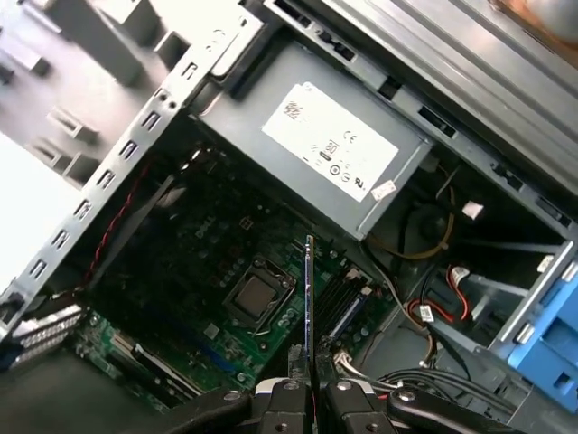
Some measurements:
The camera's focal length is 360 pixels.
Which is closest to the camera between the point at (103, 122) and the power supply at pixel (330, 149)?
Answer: power supply at pixel (330, 149)
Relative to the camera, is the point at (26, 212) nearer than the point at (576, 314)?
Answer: No
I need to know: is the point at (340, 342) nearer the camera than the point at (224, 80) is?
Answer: No
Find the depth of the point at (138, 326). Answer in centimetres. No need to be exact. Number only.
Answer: 32
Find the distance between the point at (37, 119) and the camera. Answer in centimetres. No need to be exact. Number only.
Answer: 37
